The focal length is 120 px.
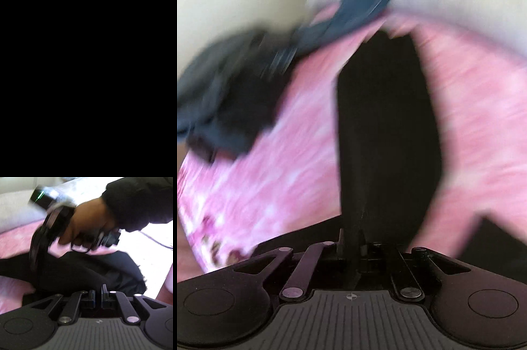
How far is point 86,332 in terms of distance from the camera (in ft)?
0.171

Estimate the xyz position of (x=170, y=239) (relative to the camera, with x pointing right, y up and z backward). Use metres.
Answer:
(0.896, 0.261, -0.976)

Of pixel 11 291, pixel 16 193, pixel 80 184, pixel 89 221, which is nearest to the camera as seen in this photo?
pixel 89 221

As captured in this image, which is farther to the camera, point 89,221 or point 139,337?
point 89,221

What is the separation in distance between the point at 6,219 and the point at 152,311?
31.80 inches

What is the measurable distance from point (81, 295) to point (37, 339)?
6.2 centimetres

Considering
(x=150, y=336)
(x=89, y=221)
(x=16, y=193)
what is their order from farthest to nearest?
(x=16, y=193), (x=89, y=221), (x=150, y=336)

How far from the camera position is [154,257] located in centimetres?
67.6

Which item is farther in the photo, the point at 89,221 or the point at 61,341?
the point at 89,221

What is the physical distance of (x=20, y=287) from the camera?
0.380 m

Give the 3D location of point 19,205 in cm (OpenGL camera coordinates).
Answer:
(-47.1, 38.3, -61.4)

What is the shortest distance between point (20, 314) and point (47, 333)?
0.027 metres

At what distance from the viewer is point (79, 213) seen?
0.641ft

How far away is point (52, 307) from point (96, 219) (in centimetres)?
16.9

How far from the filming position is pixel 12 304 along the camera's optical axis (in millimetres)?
335

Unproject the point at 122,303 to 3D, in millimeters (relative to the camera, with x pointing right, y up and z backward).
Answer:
(26, -30, -80)

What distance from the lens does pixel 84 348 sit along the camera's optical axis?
4.2 cm

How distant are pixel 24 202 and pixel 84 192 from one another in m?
0.672

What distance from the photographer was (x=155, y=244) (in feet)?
2.663

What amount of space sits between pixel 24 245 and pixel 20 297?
293 millimetres

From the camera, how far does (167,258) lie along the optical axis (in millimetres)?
714

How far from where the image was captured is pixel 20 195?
73.4cm

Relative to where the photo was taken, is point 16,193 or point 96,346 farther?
point 16,193
